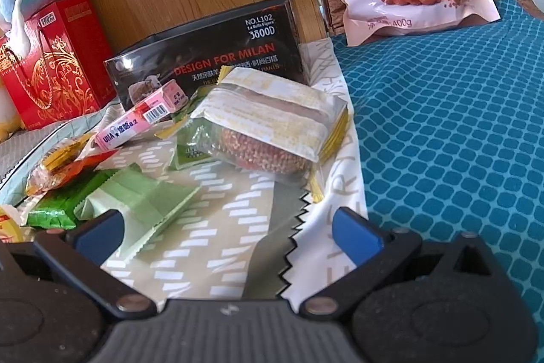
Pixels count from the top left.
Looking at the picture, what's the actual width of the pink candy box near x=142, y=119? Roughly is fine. 23 millimeters, roughly.
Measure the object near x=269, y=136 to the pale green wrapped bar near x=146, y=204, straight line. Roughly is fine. Approximately 83 millimeters.
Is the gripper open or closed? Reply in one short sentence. The gripper is open.
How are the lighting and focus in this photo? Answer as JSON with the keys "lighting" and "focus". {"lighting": "bright enough to see the items clearly", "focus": "mostly clear, with some softness"}
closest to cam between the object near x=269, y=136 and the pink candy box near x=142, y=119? The object near x=269, y=136 is nearer.
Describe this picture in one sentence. A black gripper with blue pads faces a table holding several wrapped snacks, a pink box and a black box, with a red and gold bag behind them and a blue patterned surface on the right.
